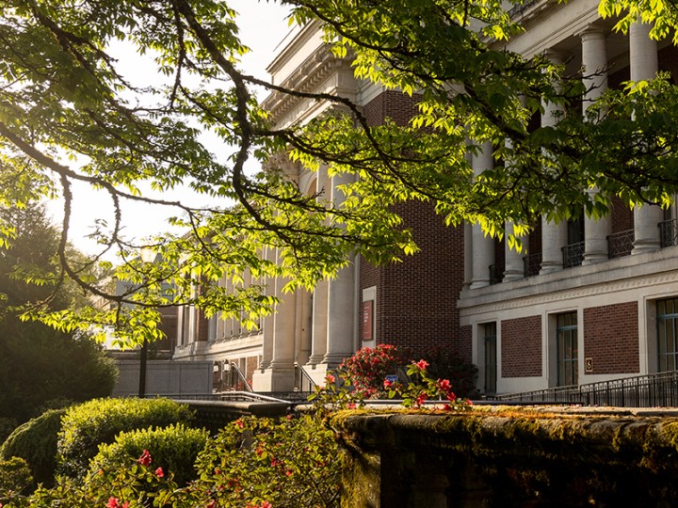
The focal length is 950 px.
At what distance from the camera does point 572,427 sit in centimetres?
311

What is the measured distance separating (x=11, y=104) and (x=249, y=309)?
3.11m

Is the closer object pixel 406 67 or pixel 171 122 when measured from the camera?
pixel 406 67

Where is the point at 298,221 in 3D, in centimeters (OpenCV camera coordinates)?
(-39, -32, 966)

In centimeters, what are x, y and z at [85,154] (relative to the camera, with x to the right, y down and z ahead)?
(-245, -98, 995)

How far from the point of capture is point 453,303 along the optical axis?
33.9 m

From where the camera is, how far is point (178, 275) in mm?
10437

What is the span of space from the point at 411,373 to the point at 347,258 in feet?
8.13

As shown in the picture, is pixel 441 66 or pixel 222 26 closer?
pixel 441 66

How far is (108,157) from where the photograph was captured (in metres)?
9.70

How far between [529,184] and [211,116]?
10.8 feet

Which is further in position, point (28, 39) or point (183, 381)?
point (183, 381)

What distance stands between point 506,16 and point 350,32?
86.4 inches

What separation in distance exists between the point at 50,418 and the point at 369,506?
52.4 ft

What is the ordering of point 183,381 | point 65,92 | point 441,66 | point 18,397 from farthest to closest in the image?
1. point 183,381
2. point 18,397
3. point 65,92
4. point 441,66

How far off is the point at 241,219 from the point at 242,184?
78 cm

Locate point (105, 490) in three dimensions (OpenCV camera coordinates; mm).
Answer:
(-1796, 1866, 7912)

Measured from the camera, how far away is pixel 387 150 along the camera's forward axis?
29.2 feet

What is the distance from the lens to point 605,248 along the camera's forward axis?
26498 mm

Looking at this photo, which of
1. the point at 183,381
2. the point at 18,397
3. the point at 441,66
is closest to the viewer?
the point at 441,66

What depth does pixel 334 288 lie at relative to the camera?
3619cm

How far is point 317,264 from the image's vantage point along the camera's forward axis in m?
9.56

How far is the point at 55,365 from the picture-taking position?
27.7 m
